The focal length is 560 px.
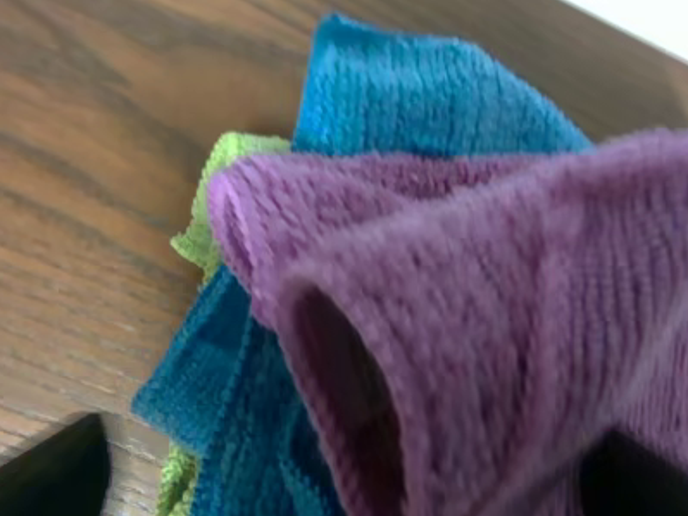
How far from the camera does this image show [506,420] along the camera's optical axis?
0.254ft

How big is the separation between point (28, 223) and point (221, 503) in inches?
4.23

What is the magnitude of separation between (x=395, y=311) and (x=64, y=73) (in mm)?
153

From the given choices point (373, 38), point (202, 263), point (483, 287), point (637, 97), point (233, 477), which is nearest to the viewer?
point (483, 287)

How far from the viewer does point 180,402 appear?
0.386 ft

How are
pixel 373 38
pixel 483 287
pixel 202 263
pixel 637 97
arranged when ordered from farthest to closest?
pixel 637 97
pixel 202 263
pixel 373 38
pixel 483 287

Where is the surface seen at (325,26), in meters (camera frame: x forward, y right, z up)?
(0.142, -0.005, 0.059)

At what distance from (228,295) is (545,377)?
6.9cm

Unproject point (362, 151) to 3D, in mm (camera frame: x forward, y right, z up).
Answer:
(126, 4, 24)

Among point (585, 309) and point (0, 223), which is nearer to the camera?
point (585, 309)

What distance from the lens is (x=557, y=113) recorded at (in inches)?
5.80

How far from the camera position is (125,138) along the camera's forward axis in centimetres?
17.6

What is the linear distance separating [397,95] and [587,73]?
4.92 inches

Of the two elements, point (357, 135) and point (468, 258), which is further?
point (357, 135)

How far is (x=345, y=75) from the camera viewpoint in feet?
0.430

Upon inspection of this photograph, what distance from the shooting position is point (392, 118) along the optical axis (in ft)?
0.426

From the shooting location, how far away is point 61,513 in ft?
0.267

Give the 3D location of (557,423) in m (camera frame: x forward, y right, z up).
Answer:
(0.079, 0.030, -0.023)

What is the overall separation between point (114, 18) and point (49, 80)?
30 millimetres

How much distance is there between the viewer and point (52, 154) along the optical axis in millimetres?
170

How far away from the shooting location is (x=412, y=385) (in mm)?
73

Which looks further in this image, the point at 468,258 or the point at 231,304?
the point at 231,304

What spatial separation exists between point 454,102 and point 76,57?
12.3cm
